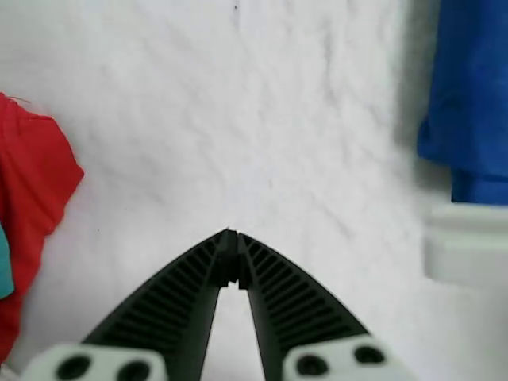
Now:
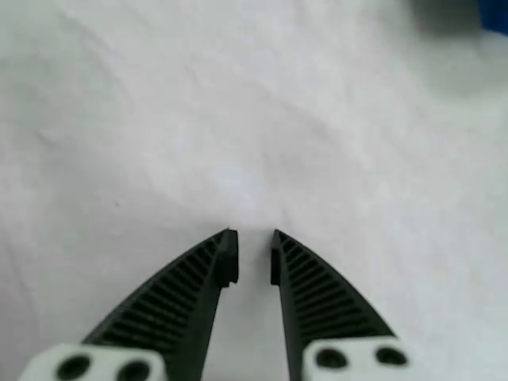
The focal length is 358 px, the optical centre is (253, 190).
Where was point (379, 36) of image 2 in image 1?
[392, 182]
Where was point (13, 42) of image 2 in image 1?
[152, 131]
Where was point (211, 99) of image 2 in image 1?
[279, 196]
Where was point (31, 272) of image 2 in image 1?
[127, 284]
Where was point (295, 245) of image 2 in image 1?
on the gripper
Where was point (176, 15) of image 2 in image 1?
[268, 141]
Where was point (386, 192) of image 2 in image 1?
[378, 275]
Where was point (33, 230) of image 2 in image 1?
[136, 256]
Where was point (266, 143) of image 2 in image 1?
[308, 230]
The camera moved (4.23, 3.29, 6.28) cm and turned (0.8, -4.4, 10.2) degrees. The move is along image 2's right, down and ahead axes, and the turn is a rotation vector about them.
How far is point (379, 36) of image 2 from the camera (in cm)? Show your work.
Match in image 1: (392, 182)
Lens distortion: small
With the camera's turn undone = (392, 182) rotated by (-0.8, 4.4, -10.2) degrees = (421, 159)
Shift in y = 159 − 36 = 123 px
Pixels from centre = 159 − 190 = -31 px
Depth = (focal length × move down − pixels from centre × move ahead) ÷ shift = (358 × 3.29 − (-31) × 6.28) ÷ 123 = (1177.82 − (-194.68)) ÷ 123 = 1372.5 ÷ 123 = 11.2 cm
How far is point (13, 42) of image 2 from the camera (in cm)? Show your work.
Match in image 1: (152, 131)
Lens distortion: small
With the camera's turn undone = (152, 131) rotated by (-0.8, 4.4, -10.2) degrees = (173, 153)
Shift in x = 173 − 13 = 160 px
Pixels from centre = 173 − 253 = -80 px
Depth = (focal length × move right − pixels from centre × move ahead) ÷ shift = (358 × 4.23 − (-80) × 6.28) ÷ 160 = (1514.34 − (-502.4)) ÷ 160 = 2016.74 ÷ 160 = 12.6 cm
